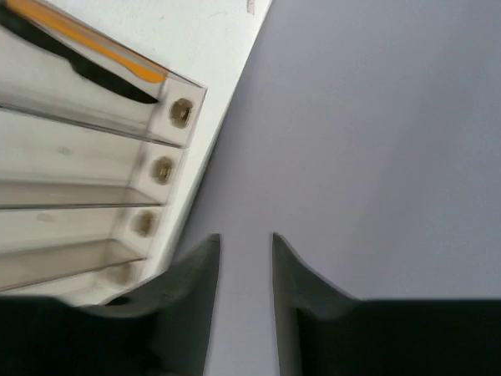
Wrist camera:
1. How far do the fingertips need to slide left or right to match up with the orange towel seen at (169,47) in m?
I can't find the orange towel in this picture.
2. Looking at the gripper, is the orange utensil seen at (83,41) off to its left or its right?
My answer: left.
